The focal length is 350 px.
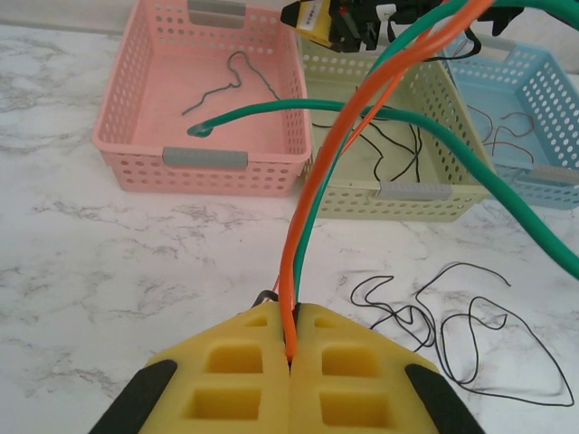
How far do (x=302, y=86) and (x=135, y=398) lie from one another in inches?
15.93

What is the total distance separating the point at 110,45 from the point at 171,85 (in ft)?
0.431

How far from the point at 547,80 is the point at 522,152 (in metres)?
0.140

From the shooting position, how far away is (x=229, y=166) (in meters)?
0.348

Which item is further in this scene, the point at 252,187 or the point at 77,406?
the point at 252,187

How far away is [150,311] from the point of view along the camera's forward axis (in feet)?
1.082

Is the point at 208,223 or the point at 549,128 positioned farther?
the point at 549,128

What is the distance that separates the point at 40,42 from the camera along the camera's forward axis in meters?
0.506

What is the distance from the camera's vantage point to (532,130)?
0.588 m

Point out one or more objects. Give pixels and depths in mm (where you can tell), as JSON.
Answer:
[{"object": "orange cable", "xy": [301, 208]}, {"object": "desk", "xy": [109, 262], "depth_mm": 348}, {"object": "loose black cable", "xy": [461, 316]}]

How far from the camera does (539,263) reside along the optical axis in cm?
44.1

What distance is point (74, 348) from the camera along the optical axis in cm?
30.2

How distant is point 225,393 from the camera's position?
5.9cm

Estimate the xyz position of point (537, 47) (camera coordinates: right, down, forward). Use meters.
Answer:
(0.419, -0.283, 0.585)

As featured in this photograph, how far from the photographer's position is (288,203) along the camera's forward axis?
16.68 inches

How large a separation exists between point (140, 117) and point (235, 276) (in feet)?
0.819

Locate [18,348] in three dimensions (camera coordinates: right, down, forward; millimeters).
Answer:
(-228, 112, 295)

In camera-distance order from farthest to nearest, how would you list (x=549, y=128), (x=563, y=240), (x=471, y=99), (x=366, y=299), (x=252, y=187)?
(x=471, y=99) → (x=549, y=128) → (x=563, y=240) → (x=252, y=187) → (x=366, y=299)
